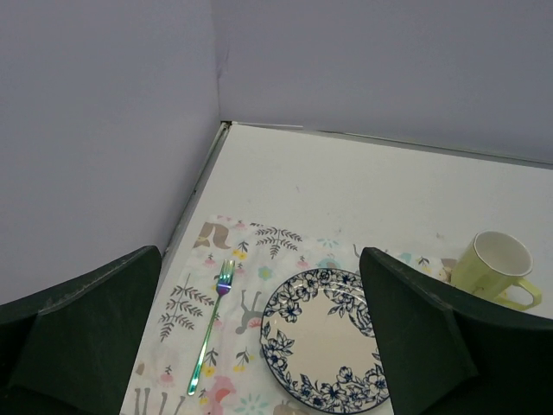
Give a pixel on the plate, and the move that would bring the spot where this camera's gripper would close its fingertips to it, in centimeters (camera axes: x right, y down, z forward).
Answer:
(324, 347), offset (8.2, 18.1, 34.7)

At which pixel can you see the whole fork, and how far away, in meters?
(225, 286), 0.559 meters

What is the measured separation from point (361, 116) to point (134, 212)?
0.570m

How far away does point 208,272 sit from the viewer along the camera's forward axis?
57.7cm

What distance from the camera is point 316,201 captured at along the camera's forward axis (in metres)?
0.690

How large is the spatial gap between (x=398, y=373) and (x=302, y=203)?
0.588 meters

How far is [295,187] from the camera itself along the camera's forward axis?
717mm

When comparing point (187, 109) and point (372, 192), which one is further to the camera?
point (372, 192)

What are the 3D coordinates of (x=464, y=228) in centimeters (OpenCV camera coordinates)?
(37.5, 3.1, 65.5)

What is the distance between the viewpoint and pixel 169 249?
0.620m

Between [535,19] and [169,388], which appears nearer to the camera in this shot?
[169,388]

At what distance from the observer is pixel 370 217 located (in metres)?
0.667

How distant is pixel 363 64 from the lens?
0.716 meters

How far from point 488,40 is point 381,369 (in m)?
0.630

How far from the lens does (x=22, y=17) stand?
0.931 feet

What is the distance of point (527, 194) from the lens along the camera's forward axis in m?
0.720

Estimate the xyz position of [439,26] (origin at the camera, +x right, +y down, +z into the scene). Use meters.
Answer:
(0.316, -0.354, 0.633)

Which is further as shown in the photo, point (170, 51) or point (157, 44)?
point (170, 51)

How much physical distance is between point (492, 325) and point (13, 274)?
384mm
